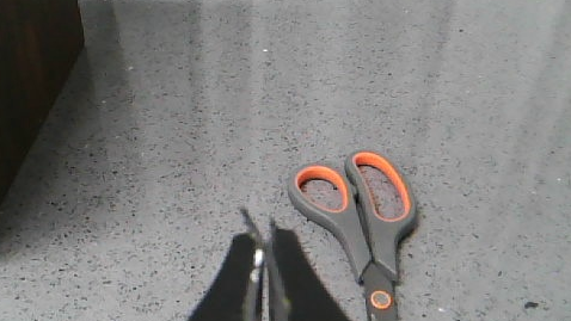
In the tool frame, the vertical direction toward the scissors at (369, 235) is down.
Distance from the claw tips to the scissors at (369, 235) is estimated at 0.235 m.
